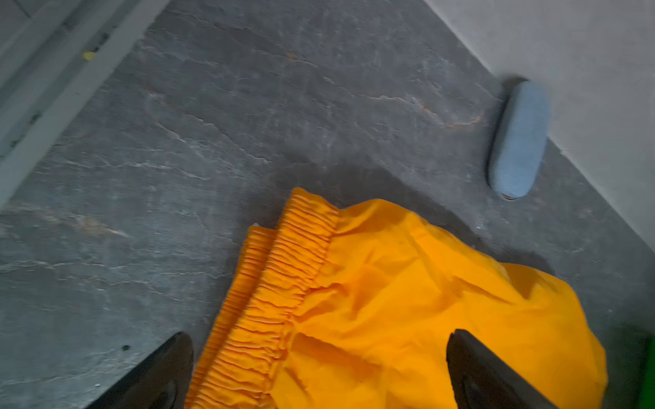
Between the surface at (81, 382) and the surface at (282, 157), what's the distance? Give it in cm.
20.9

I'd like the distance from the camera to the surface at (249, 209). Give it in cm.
22.7

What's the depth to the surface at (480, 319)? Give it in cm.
28.4

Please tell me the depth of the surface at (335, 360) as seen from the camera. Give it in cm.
21.9

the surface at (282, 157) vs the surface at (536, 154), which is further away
surface at (536, 154)

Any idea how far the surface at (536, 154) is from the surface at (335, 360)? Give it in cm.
34.1

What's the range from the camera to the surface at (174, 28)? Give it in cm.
21.2

